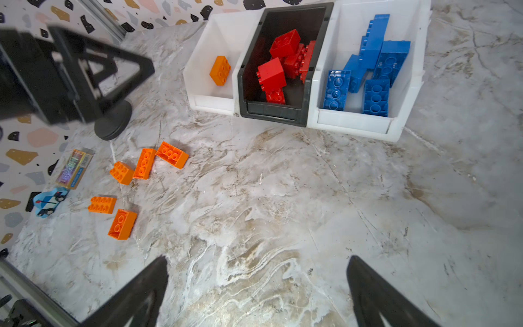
Scanning this image left to right, as in English, would you reach the toy car located at (49, 202) before or after the centre?
[1] after
[2] before
Answer: 2
To spot the round-based black stand located at (113, 121) near the beginning of an edge-to-edge sweep of the photo, should the sweep begin at the left or right edge?
[1] right
[2] left
Answer: 2
Scanning this image left to right, as in English, would you reach the card pack located at (74, 169) after or before the centre?
[1] after
[2] before
Answer: 2
